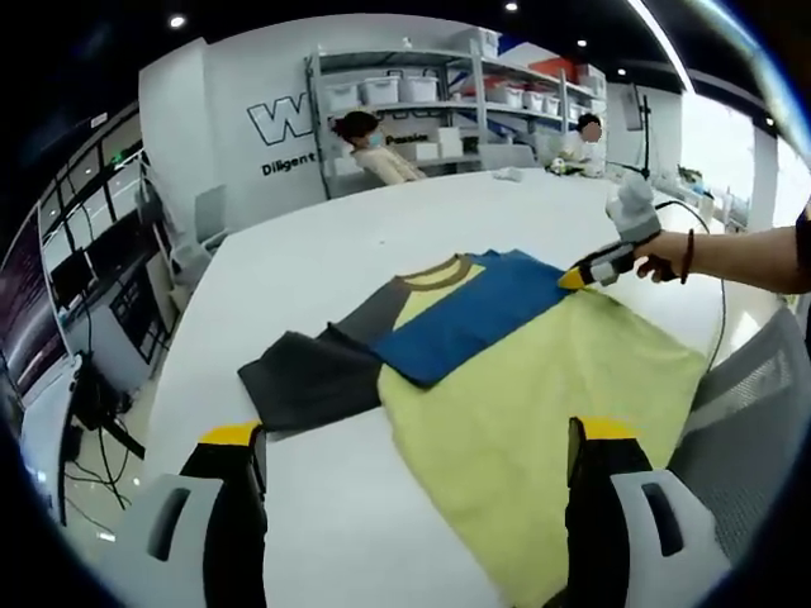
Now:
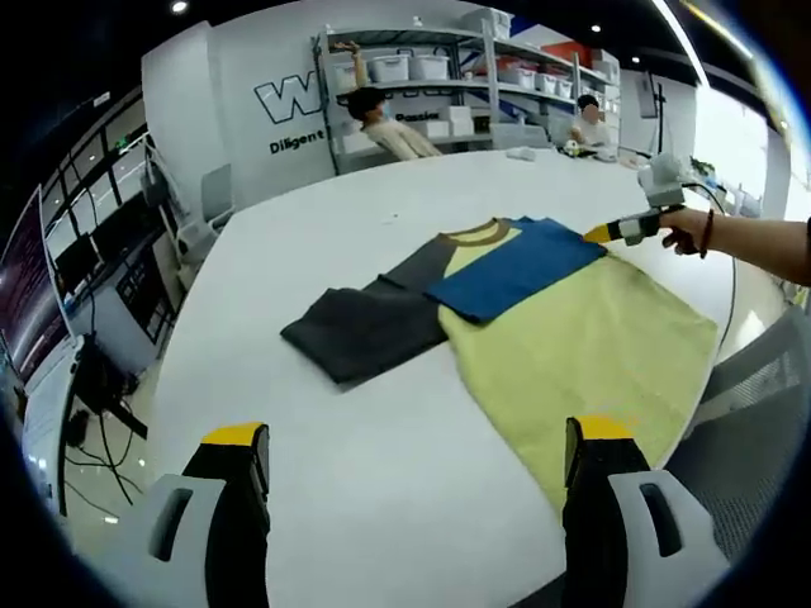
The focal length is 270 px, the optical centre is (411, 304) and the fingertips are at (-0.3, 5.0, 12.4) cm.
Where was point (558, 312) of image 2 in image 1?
[517, 364]
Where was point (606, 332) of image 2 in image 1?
[572, 382]
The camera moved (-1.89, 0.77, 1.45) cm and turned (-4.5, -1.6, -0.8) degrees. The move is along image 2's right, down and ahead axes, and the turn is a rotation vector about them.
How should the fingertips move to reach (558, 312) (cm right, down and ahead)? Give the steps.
In image 1: (517, 364)
Lens distortion: too large to triangulate
Estimated depth ~ 28.0 cm
Right of the camera ~ 17.0 cm
Down from the camera ~ 0.9 cm
Offset = (right, down, depth) - fingertips = (17.0, 0.9, 28.0) - (-0.3, 5.0, 12.4) = (17.3, -4.1, 15.6) cm
Between the fingers? no
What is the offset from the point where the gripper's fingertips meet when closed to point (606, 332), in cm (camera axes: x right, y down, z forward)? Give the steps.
In image 1: (572, 382)
Lens distortion: too large to triangulate
Estimated depth ~ 24.6 cm
Right of the camera ~ 22.1 cm
Down from the camera ~ 3.2 cm
Offset = (right, down, depth) - fingertips = (22.1, 3.2, 24.6) - (-0.3, 5.0, 12.4) = (22.4, -1.8, 12.2) cm
Between the fingers? no
